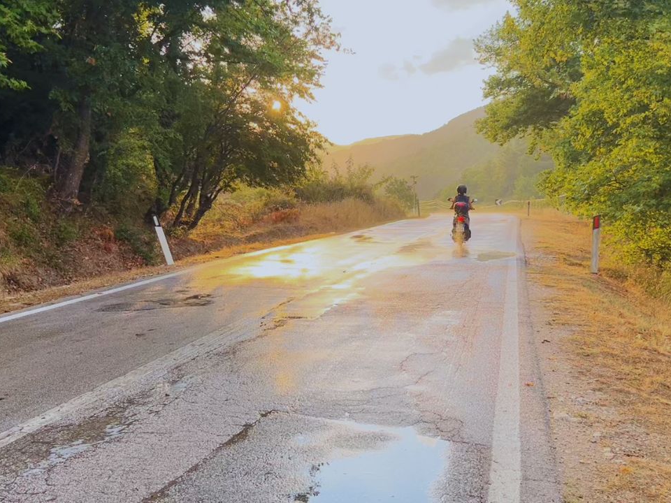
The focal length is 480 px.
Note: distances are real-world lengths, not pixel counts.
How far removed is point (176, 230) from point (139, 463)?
15.9 meters

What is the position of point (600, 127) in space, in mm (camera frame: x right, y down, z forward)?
(5521, -2582, 10079)

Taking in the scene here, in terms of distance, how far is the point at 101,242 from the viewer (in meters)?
12.8

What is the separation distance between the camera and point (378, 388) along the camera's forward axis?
361cm

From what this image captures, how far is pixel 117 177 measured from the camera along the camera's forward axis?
13750mm

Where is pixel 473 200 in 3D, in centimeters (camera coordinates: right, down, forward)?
(396, -145, 1388)

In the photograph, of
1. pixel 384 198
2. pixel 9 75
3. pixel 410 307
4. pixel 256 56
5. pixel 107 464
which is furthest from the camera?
pixel 384 198

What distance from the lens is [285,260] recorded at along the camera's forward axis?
36.0 ft

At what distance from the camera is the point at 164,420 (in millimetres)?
3125

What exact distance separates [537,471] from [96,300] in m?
6.21

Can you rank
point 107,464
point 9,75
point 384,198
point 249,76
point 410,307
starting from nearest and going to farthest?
1. point 107,464
2. point 410,307
3. point 9,75
4. point 249,76
5. point 384,198

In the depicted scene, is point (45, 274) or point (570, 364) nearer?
point (570, 364)

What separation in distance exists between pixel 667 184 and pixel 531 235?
8.79 meters

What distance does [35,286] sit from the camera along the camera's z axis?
9.51 metres

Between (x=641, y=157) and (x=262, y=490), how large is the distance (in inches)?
383

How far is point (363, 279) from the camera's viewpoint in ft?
27.3

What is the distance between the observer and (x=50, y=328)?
5.33m

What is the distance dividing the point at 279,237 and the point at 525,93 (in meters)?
13.2

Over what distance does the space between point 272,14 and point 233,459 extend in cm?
1207

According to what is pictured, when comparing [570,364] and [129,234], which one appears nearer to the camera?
[570,364]

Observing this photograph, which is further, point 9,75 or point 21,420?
point 9,75

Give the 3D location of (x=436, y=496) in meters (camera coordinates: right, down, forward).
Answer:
(0.49, 1.19, 2.34)

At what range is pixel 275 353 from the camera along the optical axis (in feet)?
14.5
